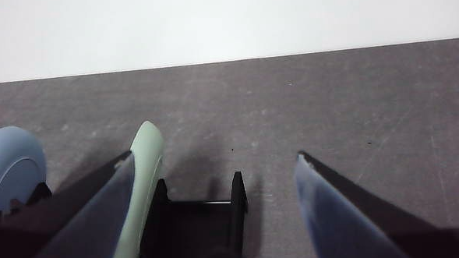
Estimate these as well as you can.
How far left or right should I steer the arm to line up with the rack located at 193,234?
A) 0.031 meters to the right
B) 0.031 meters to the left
B

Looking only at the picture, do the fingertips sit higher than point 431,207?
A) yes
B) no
A

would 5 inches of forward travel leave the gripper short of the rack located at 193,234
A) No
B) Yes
B

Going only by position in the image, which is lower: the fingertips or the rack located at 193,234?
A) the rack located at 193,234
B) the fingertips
A

